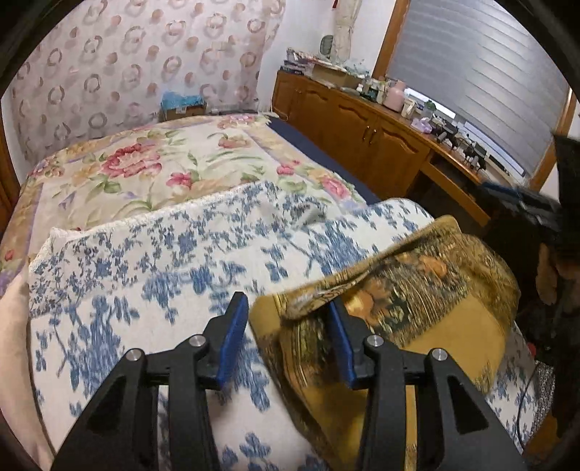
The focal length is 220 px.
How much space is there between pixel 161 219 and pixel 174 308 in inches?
17.94

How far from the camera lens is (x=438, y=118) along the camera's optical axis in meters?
1.077

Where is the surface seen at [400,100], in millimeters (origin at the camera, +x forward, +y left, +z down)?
(1157, -771, -956)

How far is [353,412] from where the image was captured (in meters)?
0.090

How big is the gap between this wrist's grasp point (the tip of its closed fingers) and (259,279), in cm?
5.4

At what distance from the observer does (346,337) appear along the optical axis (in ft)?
0.264

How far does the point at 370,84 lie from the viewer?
130.2 cm

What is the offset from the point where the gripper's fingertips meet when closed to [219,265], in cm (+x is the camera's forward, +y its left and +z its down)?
(4.8, 5.6, -1.4)

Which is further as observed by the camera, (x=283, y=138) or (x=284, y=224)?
(x=283, y=138)

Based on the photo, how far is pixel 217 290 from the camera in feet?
0.537

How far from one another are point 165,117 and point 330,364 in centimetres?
170.2

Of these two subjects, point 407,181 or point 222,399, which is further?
point 407,181

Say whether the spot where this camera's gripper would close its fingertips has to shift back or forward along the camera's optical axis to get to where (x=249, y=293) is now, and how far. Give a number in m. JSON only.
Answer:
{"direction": "forward", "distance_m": 0.038}

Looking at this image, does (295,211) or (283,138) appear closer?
(295,211)

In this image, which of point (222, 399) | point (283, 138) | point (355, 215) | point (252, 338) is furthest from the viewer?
point (283, 138)

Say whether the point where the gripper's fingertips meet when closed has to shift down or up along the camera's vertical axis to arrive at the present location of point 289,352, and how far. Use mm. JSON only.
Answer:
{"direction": "down", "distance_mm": 27}

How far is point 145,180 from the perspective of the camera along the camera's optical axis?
24.28 inches

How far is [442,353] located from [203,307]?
149 mm

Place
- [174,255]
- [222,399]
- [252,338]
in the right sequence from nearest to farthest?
[222,399], [252,338], [174,255]

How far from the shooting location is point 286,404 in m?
0.113

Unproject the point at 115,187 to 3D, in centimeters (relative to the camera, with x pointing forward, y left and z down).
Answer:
(56.8, 57.4, -17.8)

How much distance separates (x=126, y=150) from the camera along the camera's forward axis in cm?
71.8

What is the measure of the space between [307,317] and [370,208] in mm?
207

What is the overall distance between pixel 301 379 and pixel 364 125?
4.734 feet

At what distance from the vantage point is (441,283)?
0.149 meters

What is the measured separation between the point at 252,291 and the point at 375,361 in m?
0.119

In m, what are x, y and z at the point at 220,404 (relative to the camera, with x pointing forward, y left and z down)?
(0.106, 0.041, 0.100)
